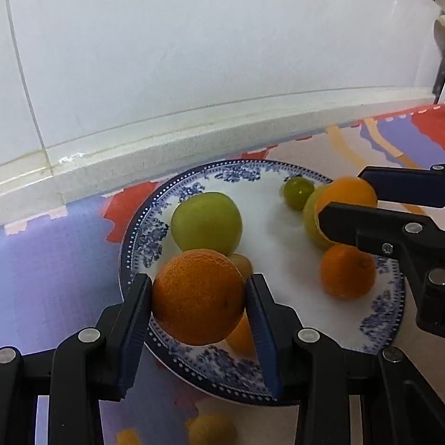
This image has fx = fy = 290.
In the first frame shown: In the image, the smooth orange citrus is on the right.
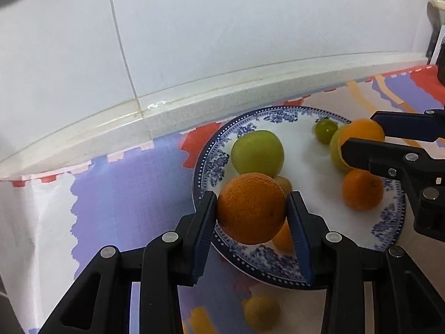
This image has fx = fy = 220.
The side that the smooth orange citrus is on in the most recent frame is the right.
